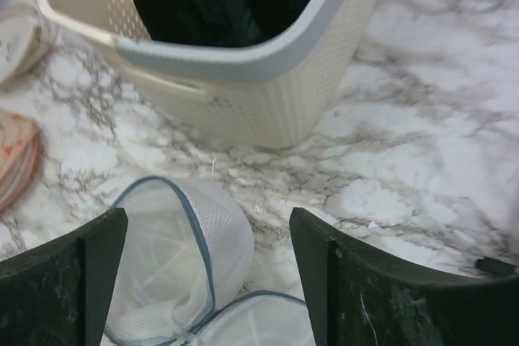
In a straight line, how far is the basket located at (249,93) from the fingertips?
That's about 13 cm.
